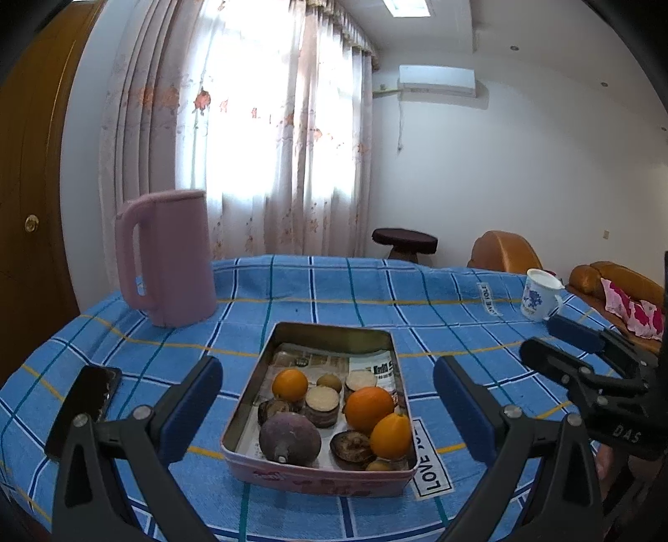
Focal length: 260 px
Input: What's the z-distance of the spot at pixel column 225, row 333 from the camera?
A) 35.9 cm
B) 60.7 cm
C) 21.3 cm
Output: A)
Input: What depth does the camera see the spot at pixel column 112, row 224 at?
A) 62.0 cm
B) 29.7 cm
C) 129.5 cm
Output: A)
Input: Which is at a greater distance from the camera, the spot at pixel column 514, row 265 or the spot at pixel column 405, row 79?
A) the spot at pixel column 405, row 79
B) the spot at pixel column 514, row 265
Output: A)
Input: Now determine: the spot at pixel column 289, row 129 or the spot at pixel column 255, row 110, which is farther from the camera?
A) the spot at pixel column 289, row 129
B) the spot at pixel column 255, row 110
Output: A)
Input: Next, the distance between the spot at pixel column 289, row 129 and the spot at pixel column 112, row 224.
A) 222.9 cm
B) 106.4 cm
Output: B)
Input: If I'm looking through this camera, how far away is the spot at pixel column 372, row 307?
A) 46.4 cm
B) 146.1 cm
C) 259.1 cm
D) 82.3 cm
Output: A)
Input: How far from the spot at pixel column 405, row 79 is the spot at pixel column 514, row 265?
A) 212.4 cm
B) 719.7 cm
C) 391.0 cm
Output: A)
